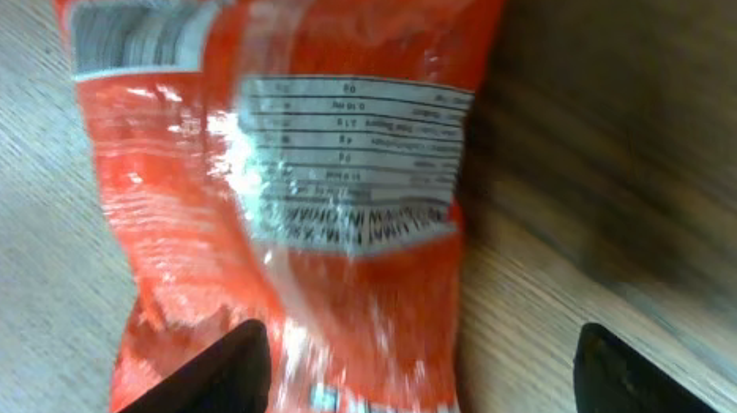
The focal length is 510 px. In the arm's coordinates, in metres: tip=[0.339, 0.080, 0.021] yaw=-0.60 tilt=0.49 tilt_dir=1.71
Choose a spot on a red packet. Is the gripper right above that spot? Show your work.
Red packet: at (283, 178)
Where the gripper would land: (418, 348)
Gap right in the picture ≈ -0.019 m
Gap up in the picture ≈ 0.032 m
Picture right, in the arm's axes = (cos(yaw), sin(yaw)) = (cos(-0.60), sin(-0.60)) = (0.825, -0.565)
Picture up, in the arm's axes = (-sin(yaw), cos(yaw)) = (0.565, 0.825)
Move = gap right · picture right + gap up · picture up = -0.019 · (0.825, -0.565) + 0.032 · (0.565, 0.825) = (0.002, 0.037) m
Target = tip + move = (0.339, 0.080) + (0.002, 0.037) = (0.341, 0.117) m
Distance to move = √(0.002² + 0.037²) = 0.037 m
Lined up (within 0.02 m)? 0.037 ≥ 0.02, so no
